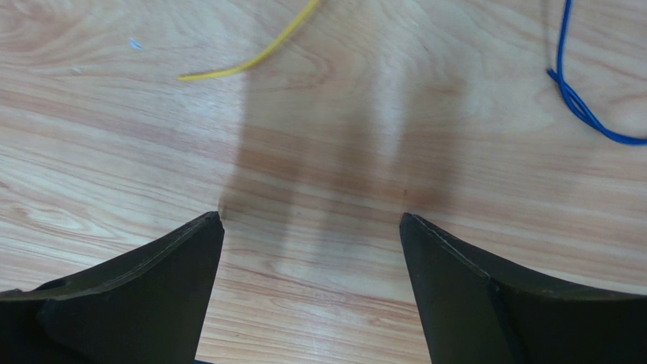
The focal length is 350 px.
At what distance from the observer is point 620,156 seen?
138mm

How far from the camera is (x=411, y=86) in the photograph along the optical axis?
0.130m

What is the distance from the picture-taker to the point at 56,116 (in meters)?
0.138

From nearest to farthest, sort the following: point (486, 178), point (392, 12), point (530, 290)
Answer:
point (530, 290) → point (392, 12) → point (486, 178)

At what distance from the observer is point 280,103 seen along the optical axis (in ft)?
0.437

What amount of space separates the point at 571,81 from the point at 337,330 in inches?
5.87

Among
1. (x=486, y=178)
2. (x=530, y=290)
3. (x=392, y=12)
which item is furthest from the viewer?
(x=486, y=178)

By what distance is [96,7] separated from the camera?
121 millimetres

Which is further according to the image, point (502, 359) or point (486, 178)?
point (486, 178)

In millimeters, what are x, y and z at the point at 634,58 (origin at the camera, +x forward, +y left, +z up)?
(124, -110, 43)

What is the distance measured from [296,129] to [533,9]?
0.092 meters

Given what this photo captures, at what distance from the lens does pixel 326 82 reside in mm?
130

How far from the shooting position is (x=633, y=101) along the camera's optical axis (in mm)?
130

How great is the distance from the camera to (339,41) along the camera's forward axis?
0.408 ft

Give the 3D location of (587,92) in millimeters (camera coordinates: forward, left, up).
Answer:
(129, -97, 33)

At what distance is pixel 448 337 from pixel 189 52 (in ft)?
0.426

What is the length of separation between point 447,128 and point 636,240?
0.328ft

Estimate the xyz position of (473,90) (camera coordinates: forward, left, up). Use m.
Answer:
(0.129, -0.055, 0.034)

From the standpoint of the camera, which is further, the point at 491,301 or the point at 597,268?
the point at 597,268

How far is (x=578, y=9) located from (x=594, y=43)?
0.013 metres

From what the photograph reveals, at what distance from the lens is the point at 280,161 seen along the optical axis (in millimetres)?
143

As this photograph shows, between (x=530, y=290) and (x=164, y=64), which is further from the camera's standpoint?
(x=164, y=64)

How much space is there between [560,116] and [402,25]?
0.070m
